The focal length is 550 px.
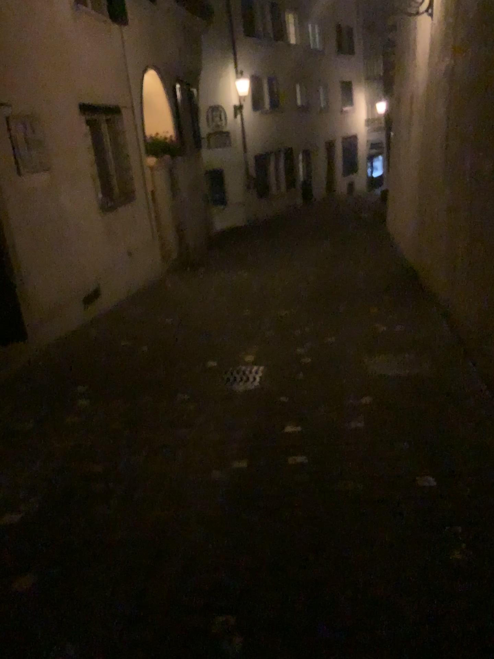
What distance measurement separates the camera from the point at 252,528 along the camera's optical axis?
2.49m

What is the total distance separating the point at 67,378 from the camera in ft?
15.6

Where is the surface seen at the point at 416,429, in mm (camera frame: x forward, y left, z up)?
(3279, -1017, -640)

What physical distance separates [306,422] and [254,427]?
336mm

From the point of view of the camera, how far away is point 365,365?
4.56m

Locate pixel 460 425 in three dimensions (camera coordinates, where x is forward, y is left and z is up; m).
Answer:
(3.27, -1.27, -0.61)

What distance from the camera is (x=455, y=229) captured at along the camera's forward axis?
4.76 meters

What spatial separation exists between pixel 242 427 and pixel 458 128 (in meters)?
3.05

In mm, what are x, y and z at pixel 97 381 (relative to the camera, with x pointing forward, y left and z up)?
(4637, 1246, -494)

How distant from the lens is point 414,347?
4.89m

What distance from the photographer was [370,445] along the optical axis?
3152 millimetres

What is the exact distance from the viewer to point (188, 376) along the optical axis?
466cm

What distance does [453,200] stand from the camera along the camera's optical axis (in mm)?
4781

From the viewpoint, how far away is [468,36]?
4.28m
